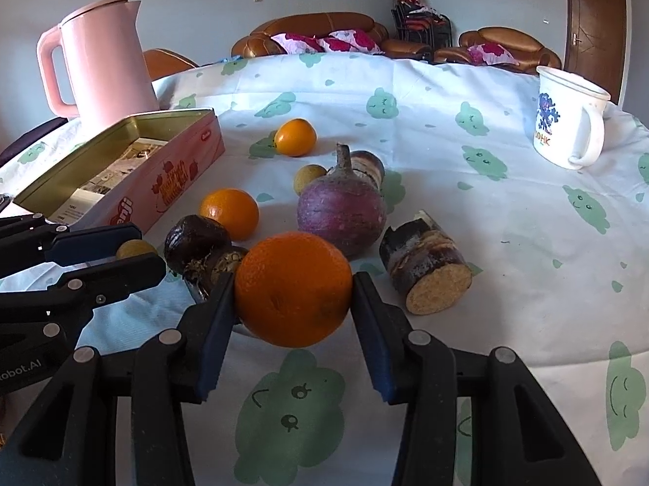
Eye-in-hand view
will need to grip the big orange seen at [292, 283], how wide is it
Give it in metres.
I'd estimate 0.042 metres.
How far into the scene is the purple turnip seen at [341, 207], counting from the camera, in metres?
Roughly 0.156 metres from the viewpoint.
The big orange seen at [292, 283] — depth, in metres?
Approximately 0.099 metres.
